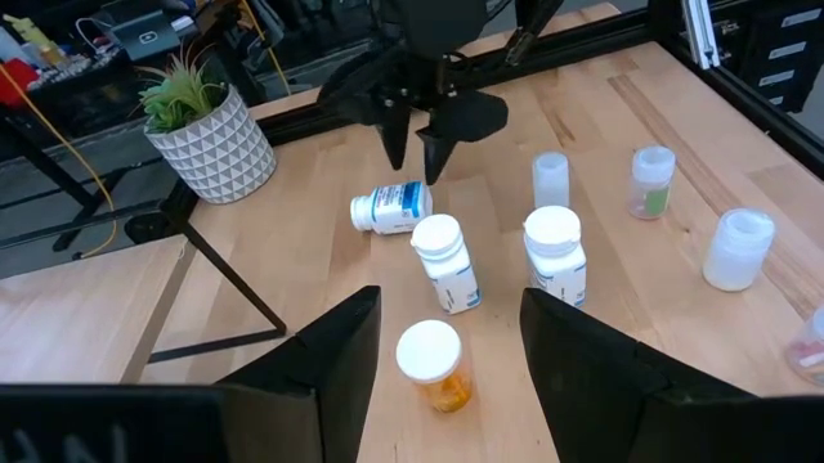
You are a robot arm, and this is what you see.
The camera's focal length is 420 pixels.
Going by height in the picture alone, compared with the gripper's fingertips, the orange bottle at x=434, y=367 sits lower.
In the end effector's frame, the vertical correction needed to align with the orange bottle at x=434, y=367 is 0.12 metres down.
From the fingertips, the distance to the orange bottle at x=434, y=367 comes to 0.18 metres.
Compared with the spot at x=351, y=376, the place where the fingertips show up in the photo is higher.
